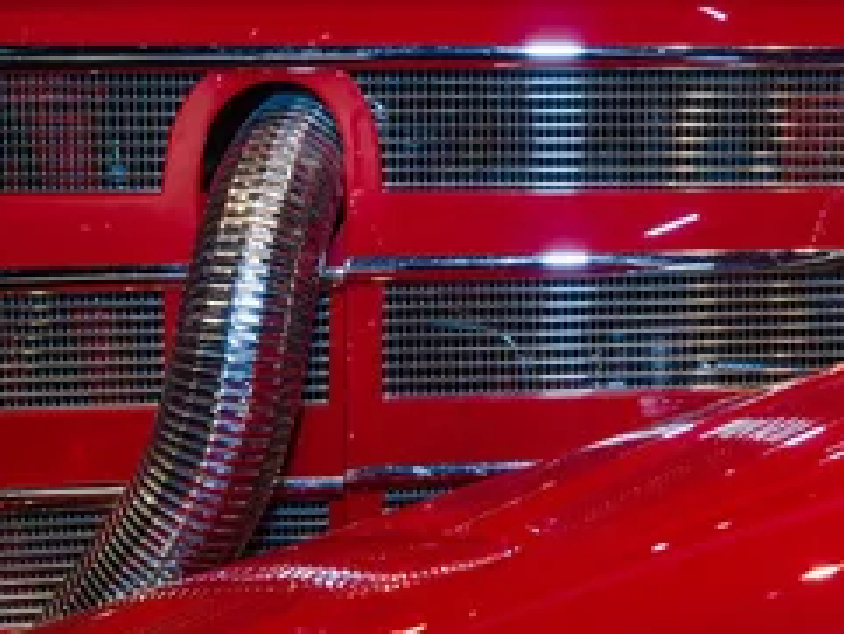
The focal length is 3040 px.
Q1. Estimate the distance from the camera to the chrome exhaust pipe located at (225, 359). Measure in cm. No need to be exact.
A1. ~209 cm

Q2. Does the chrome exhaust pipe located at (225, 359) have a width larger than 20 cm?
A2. nope

